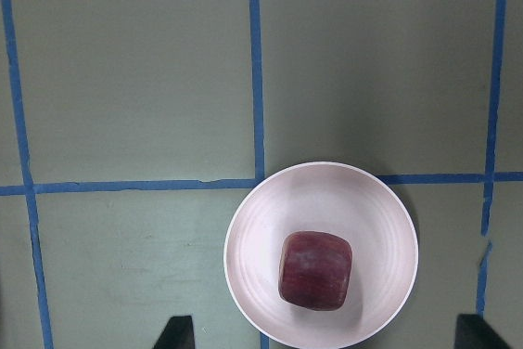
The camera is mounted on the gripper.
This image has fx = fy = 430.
Let me know the depth of the bowl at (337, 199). I need it in inches. Digits only. Answer: 17.5
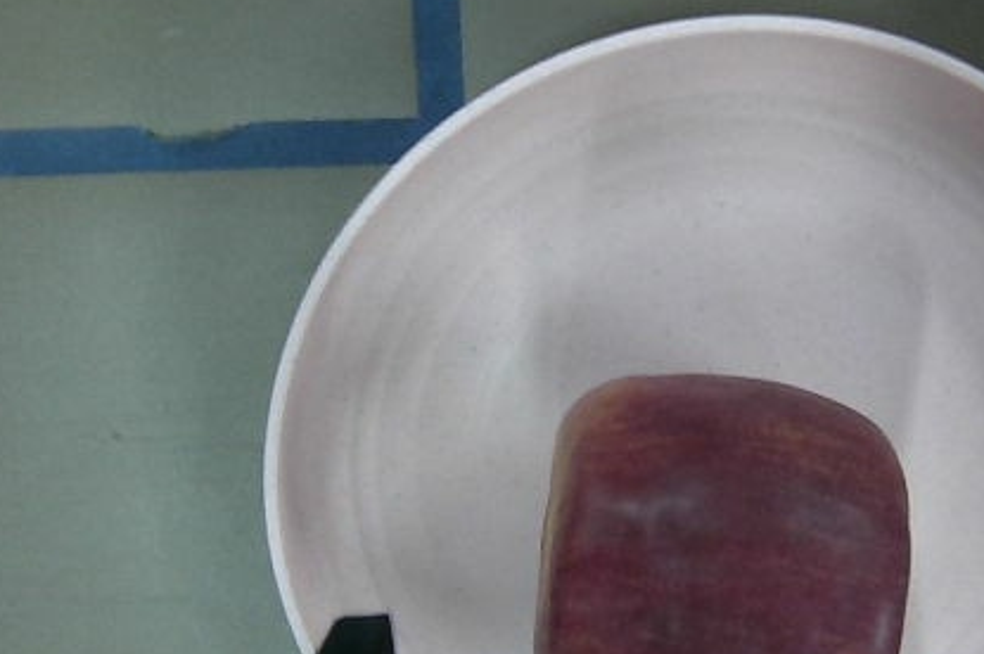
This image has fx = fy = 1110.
Let me know the depth of the apple. I need it in inches. Digits only. Answer: 7.1
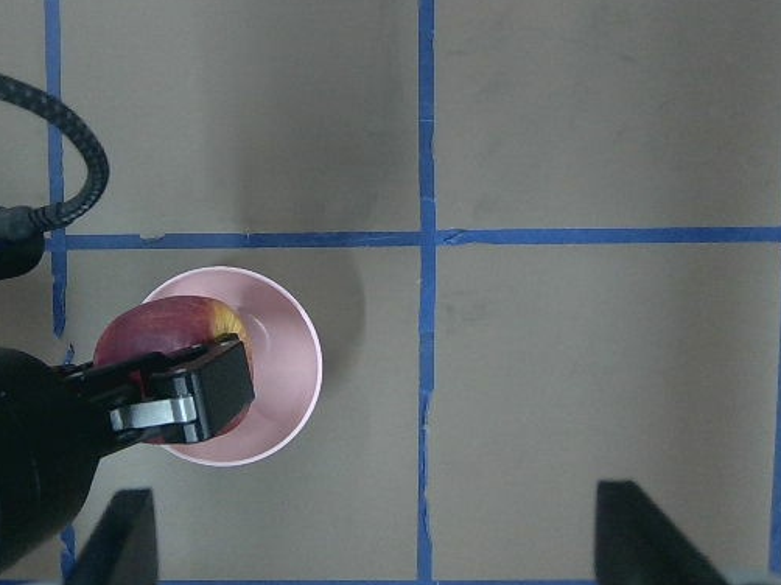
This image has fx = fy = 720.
Let me know the depth of the apple. I need it in inches. Digits only. Answer: 12.7
